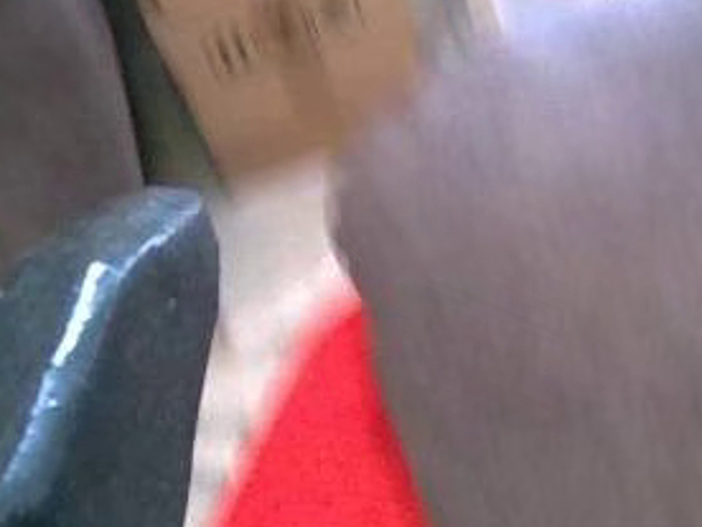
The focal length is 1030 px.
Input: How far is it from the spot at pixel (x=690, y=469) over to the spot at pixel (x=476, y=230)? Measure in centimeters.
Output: 9.1 centimeters
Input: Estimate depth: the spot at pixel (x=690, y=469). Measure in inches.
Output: 8.5 inches
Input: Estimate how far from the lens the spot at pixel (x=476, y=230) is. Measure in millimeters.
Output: 280 millimeters
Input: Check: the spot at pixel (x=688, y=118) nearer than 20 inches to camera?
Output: Yes
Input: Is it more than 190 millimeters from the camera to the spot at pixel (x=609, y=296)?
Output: Yes
